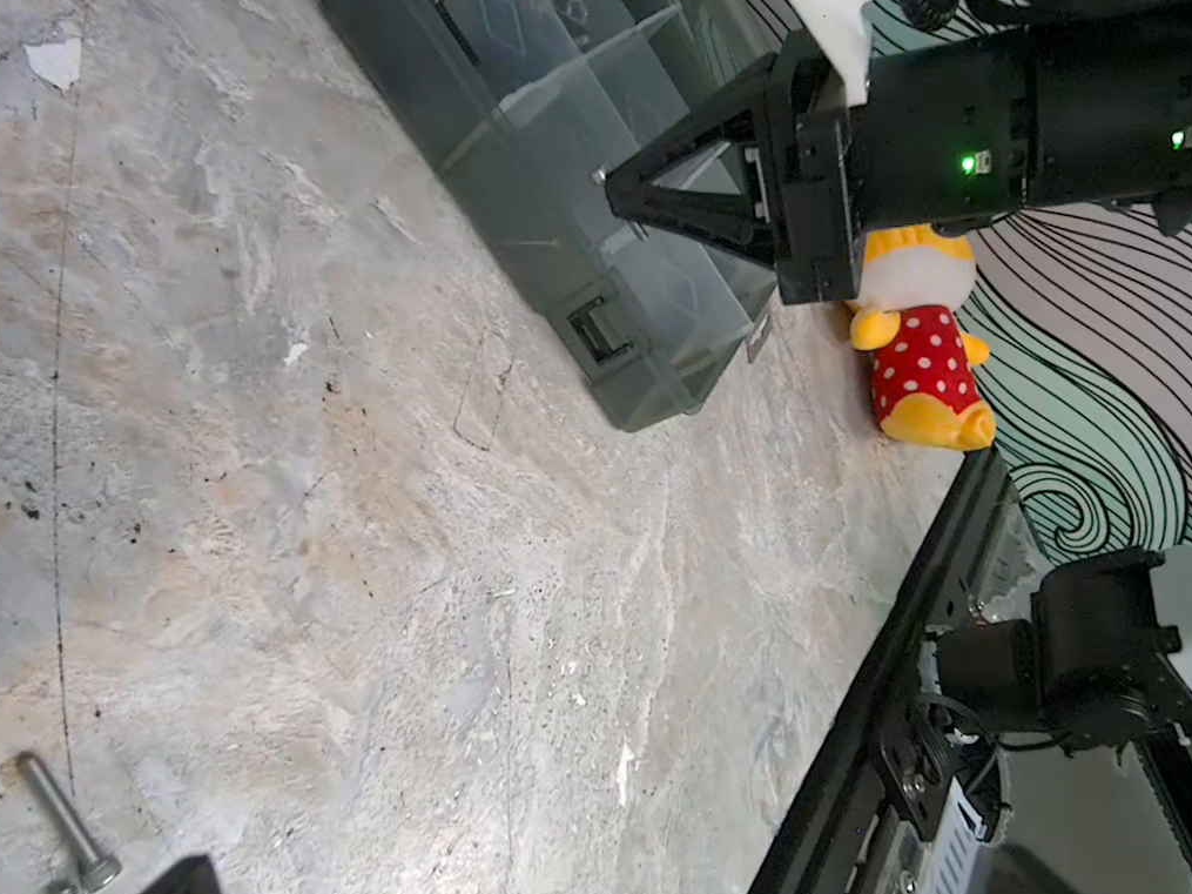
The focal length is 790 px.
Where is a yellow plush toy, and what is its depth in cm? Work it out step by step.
Location: (916, 283)
Opposite edges: (856, 347), (970, 334)
Span in pixels = √((970 − 856)² + (347 − 334)²) = 115 px
Actual span ≈ 8.3 cm
Depth = focal length × actual span ÷ span in pixels = 790 × 8.3 ÷ 115 = 57.0 cm
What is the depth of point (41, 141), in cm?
24.7
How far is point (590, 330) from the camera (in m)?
0.371
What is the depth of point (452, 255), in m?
0.352
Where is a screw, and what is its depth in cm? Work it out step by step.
Location: (101, 866)
Opposite edges: (38, 756), (106, 883)
Span in pixels = √((106 − 38)² + (883 − 756)²) = 144 px
Actual span ≈ 3.5 cm
Depth = focal length × actual span ÷ span in pixels = 790 × 3.5 ÷ 144 = 19.2 cm
